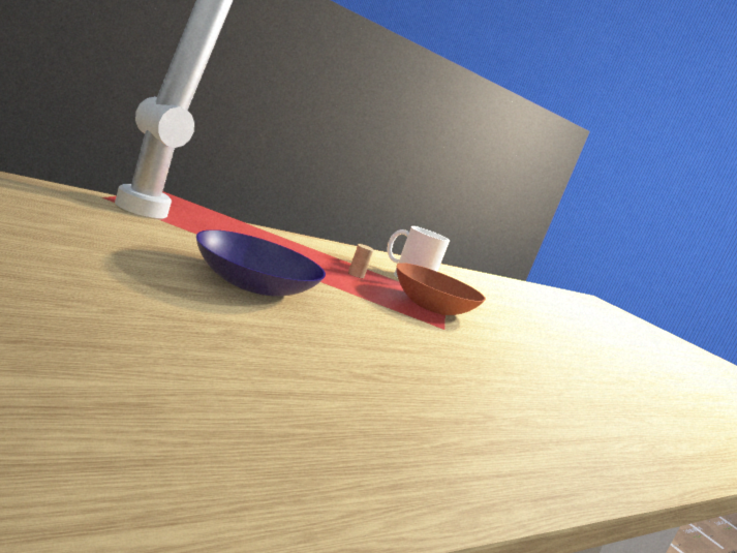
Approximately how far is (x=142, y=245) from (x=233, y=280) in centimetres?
16.2

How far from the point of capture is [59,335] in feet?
1.704

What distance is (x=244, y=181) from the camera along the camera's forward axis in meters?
1.481

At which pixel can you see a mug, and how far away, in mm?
(420, 248), 1188 mm

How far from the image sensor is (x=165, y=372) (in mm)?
523

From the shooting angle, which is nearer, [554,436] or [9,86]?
[554,436]

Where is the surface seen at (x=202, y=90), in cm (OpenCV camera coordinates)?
(-37.5, -42.0, 134.2)

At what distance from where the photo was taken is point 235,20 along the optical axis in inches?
52.07

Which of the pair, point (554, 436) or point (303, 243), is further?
point (303, 243)

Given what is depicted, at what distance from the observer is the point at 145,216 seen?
3.206ft

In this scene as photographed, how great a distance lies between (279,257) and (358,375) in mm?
317

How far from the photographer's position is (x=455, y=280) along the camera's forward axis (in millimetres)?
1151

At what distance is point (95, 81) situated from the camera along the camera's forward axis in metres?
1.220

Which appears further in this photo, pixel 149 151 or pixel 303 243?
pixel 303 243

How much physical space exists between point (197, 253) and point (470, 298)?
0.501 m

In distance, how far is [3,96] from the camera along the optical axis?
114.5 cm

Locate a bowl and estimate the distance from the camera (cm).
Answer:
[434, 297], 100.5 cm

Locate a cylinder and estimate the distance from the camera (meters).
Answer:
[361,260], 1.092 meters

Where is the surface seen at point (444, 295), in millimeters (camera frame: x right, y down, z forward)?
(127, 31, 998)

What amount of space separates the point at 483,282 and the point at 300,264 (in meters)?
0.718
